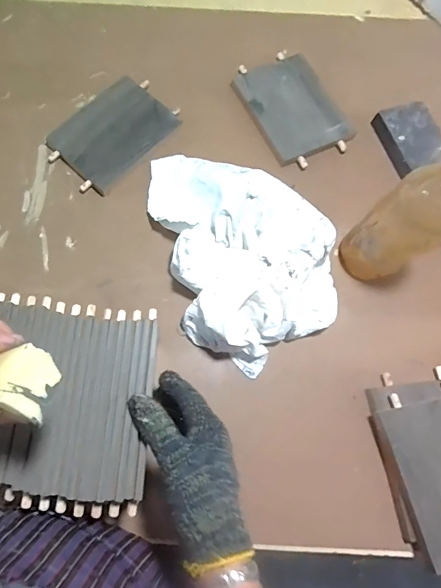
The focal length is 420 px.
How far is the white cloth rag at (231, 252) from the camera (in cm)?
50.1
